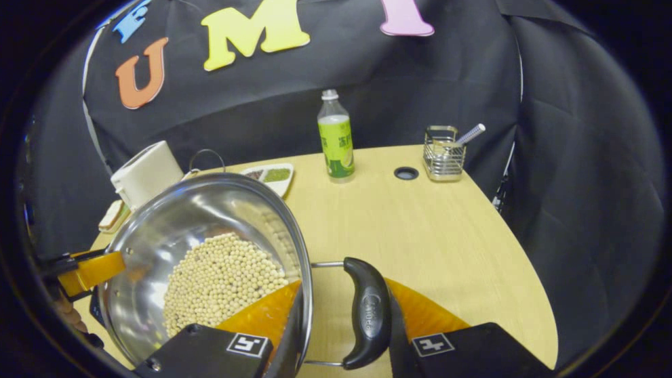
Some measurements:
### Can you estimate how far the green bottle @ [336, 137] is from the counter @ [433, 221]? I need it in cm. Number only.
25.1

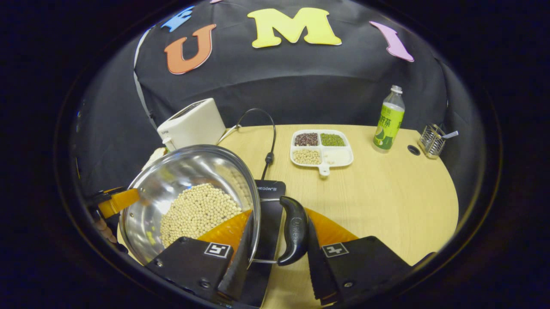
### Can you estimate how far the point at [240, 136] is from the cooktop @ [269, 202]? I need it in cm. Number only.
33.6

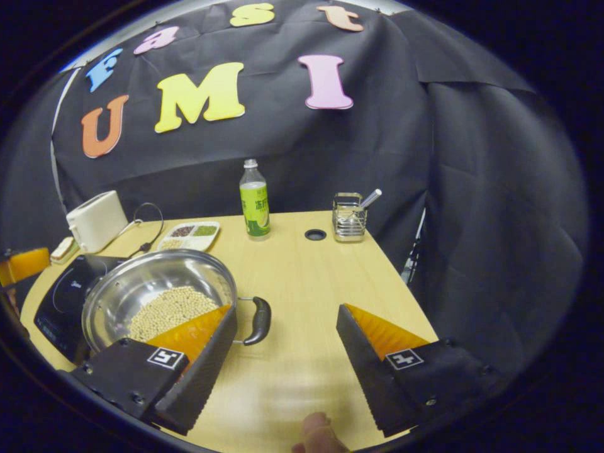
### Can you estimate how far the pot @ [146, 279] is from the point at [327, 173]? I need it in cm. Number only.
67.7

